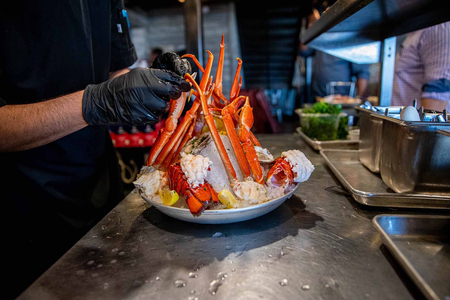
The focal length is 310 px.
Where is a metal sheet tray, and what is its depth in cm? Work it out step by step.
Location: (328, 143)
Opposite edges: (295, 130), (358, 146)
Size in pixels = sqrt((358 - 295)^2 + (146 - 130)^2) = 65 px
True size: about 22.5 cm
Depth = focal length * true size / size in pixels = 310 * 22.5 / 65 = 107.3 cm
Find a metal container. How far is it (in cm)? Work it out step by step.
Location: (372, 136)
Opposite edges: (367, 167), (377, 106)
Size in pixels = sqrt((377 - 367)^2 + (167 - 106)^2) = 62 px
True size: about 16.2 cm
Depth = focal length * true size / size in pixels = 310 * 16.2 / 62 = 81.0 cm
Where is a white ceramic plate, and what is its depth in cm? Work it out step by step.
Location: (221, 213)
Opposite edges: (143, 199), (293, 193)
Size in pixels = sqrt((293 - 143)^2 + (199 - 193)^2) = 150 px
True size: about 26.3 cm
Depth = focal length * true size / size in pixels = 310 * 26.3 / 150 = 54.4 cm
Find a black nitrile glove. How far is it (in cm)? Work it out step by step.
Location: (132, 97)
Opposite edges: (83, 110), (188, 82)
Size in pixels = sqrt((188 - 83)^2 + (110 - 82)^2) = 109 px
True size: about 21.6 cm
Depth = focal length * true size / size in pixels = 310 * 21.6 / 109 = 61.4 cm
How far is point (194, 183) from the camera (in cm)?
54.8
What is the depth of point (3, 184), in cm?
72.5
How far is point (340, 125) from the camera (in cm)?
120.8
